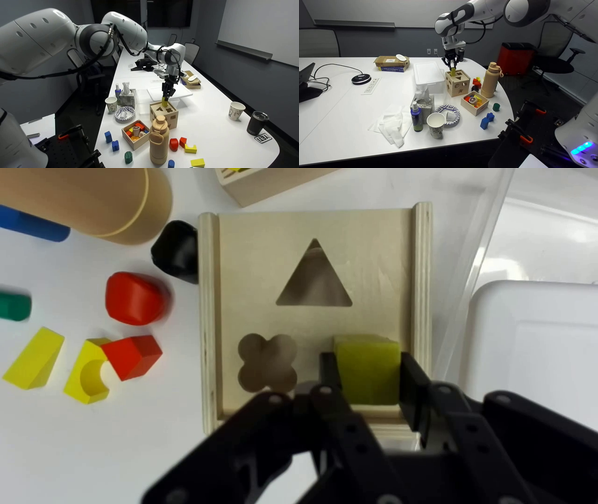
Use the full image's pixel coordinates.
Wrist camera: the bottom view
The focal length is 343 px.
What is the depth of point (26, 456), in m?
0.393
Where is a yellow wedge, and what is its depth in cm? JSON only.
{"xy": [33, 359], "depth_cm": 36.7}
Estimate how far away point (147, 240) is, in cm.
36.0
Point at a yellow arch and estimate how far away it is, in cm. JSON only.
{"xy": [81, 368], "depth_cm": 34.5}
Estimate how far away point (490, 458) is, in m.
0.085
